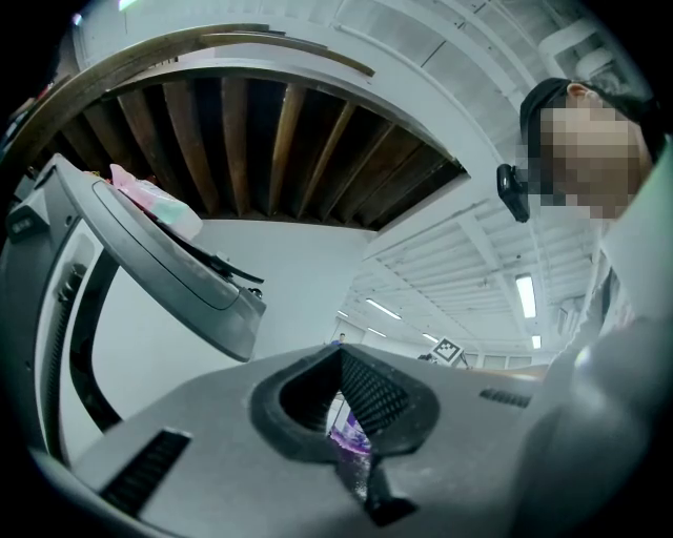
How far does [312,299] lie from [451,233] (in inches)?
69.15

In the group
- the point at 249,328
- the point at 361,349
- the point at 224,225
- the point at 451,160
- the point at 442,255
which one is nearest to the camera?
the point at 361,349

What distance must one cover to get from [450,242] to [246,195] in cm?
227.8

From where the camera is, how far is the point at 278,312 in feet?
4.493

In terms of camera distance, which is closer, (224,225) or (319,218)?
(224,225)

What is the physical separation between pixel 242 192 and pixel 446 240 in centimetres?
223.3

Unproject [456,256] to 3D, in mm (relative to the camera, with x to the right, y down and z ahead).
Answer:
(1618, -137, 1843)

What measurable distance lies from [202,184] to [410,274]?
3.014m

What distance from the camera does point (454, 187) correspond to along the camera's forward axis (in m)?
1.015

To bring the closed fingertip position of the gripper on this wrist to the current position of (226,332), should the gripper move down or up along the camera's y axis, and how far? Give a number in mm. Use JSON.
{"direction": "down", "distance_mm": 51}

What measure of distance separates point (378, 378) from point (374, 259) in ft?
8.358

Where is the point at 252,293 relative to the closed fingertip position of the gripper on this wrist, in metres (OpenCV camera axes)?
(-0.243, 0.022, 0.300)

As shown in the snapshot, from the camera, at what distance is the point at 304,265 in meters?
1.563

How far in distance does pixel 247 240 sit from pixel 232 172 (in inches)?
25.18

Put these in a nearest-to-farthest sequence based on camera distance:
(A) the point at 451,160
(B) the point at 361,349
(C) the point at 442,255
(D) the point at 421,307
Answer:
(B) the point at 361,349 < (A) the point at 451,160 < (C) the point at 442,255 < (D) the point at 421,307

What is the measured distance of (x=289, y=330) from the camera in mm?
1391

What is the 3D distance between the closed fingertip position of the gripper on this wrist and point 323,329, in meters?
1.568

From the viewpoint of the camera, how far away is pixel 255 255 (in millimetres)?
1356

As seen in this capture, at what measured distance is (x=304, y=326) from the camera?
4.812 ft

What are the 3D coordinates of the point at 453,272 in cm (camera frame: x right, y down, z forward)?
(178.1, 8.7, 210.2)

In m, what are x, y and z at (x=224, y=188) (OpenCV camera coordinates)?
(-0.886, -0.620, 1.021)

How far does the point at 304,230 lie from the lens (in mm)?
1608

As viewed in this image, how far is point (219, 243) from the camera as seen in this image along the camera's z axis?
1226 millimetres

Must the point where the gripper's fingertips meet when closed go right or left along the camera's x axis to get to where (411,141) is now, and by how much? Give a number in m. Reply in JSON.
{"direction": "right", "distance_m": 0.464}

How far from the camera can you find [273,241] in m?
1.458

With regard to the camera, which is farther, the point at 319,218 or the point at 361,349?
the point at 319,218
